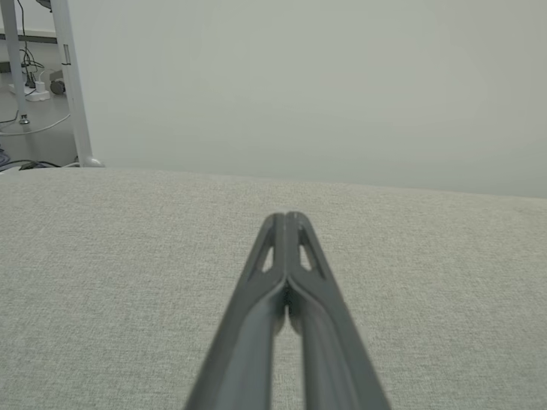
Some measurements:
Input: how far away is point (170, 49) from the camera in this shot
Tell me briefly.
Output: Maybe 23.9 inches.
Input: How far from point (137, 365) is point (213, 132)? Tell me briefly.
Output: About 20.3 inches, straight-line.
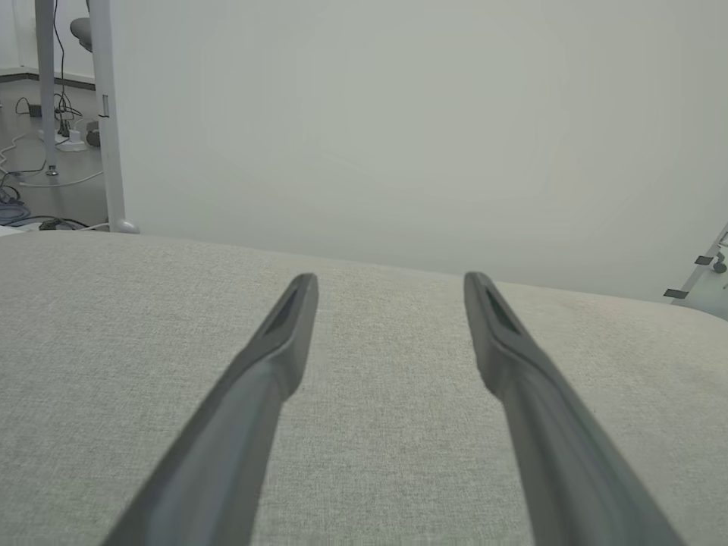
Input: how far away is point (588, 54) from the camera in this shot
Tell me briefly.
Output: Maybe 21.6 inches.
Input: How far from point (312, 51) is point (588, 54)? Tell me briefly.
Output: About 16.9 inches, straight-line.
